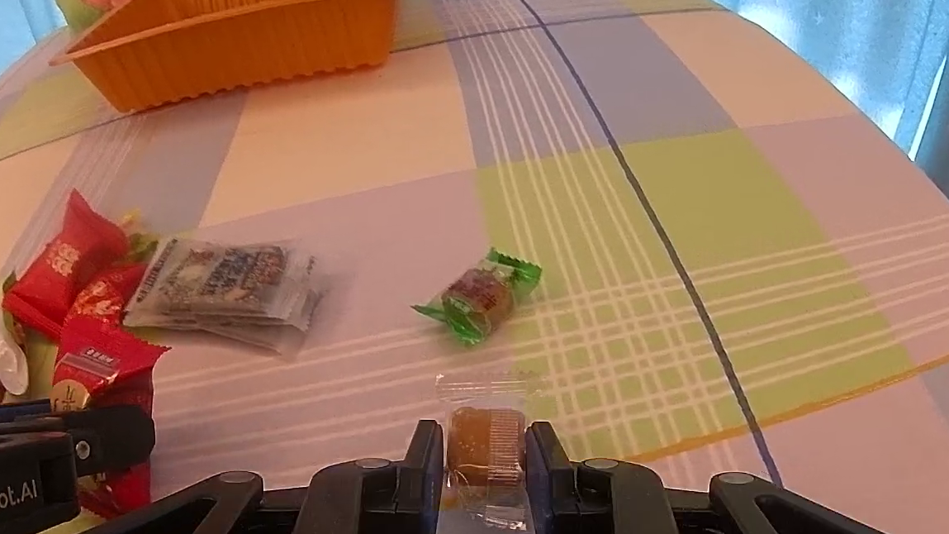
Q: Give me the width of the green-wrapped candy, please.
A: 0.023 meters
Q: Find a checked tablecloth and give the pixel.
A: (691, 180)
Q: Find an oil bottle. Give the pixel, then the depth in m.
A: There isn't an oil bottle in this view.
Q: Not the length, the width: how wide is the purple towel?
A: The camera can't see the purple towel from here.
